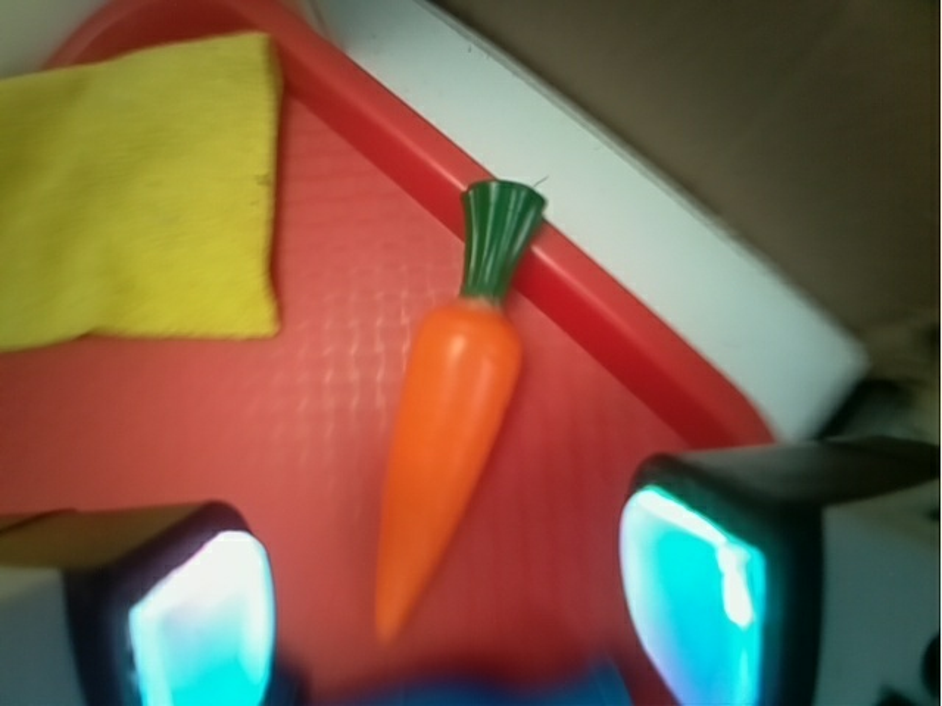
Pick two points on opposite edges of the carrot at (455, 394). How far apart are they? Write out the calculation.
True size ≈ 14.2 cm
Edge pixels: (388, 640), (513, 183)
Size in the image = sqrt((513 - 388)^2 + (640 - 183)^2) = 474 px
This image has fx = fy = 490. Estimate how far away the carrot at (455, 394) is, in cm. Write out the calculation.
Distance from the camera = focal length * true size / size in the image = 490 * 14.2 / 474 = 14.7 cm
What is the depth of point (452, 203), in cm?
14.7
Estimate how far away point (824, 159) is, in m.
0.11
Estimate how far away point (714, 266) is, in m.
0.16
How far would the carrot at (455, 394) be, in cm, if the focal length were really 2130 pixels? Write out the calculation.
Distance from the camera = focal length * true size / size in the image = 2130 * 14.2 / 474 = 63.8 cm
